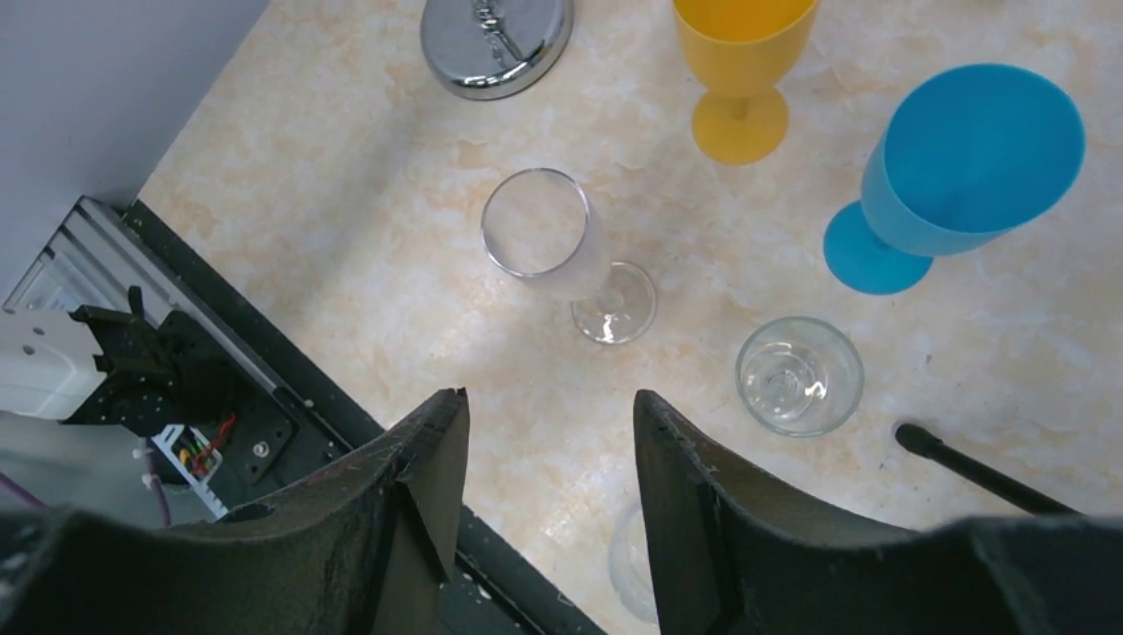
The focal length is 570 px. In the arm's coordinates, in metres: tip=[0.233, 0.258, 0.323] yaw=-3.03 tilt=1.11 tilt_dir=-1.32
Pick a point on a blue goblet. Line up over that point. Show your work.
Blue goblet: at (974, 160)
Spot straight below the gripper: (656, 432)
Gap right in the image ≈ 0.189 m
Gap up in the image ≈ 0.143 m
Image right, in the arm's axes = (cos(yaw), sin(yaw)) = (cos(-3.03), sin(-3.03)) = (-0.994, -0.111)
Image up, in the arm's axes = (-sin(yaw), cos(yaw)) = (0.111, -0.994)
Move = gap right × image right + gap up × image up = 0.189 × (-0.994, -0.111) + 0.143 × (0.111, -0.994) = (-0.172, -0.163) m
Target = tip + move = (0.233, 0.258) + (-0.172, -0.163) = (0.061, 0.095) m
Distance to move = √((-0.172)² + (-0.163)²) = 0.237 m
Lined up before the move (within 0.02 m)? 0.237 ≥ 0.02, so no
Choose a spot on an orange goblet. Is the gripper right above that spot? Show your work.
Orange goblet: at (740, 52)
Spot straight below the gripper: (656, 432)
Gap right in the image ≈ 0.068 m
Gap up in the image ≈ 0.199 m
Image right, in the arm's axes = (cos(yaw), sin(yaw)) = (cos(-3.03), sin(-3.03)) = (-0.994, -0.111)
Image up, in the arm's axes = (-sin(yaw), cos(yaw)) = (0.111, -0.994)
Move = gap right × image right + gap up × image up = 0.068 × (-0.994, -0.111) + 0.199 × (0.111, -0.994) = (-0.046, -0.205) m
Target = tip + move = (0.233, 0.258) + (-0.046, -0.205) = (0.187, 0.053) m
Distance to move = √((-0.046)² + (-0.205)²) = 0.210 m
Lined up (within 0.02 m)? 0.210 ≥ 0.02, so no
